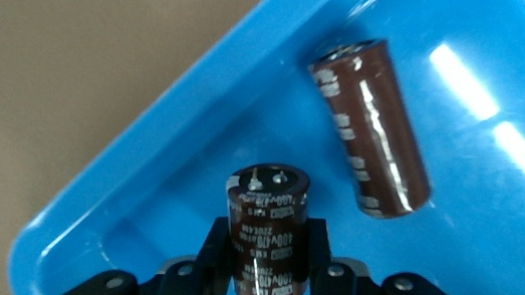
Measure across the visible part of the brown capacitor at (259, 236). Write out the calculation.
Real size ≈ 2.7 cm
Edge pixels: (231, 236), (307, 236)
Size in the image = 307 - 231 = 76 px
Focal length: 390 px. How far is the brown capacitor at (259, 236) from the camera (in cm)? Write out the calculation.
Distance from the camera = focal length × real size / size in the image = 390 × 2.7 / 76 = 13.9 cm
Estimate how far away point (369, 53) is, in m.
0.128
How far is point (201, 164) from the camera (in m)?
0.169
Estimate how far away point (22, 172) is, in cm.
18.1
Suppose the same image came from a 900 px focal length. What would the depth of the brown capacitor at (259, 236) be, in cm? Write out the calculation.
Distance from the camera = focal length × real size / size in the image = 900 × 2.7 / 76 = 32.0 cm
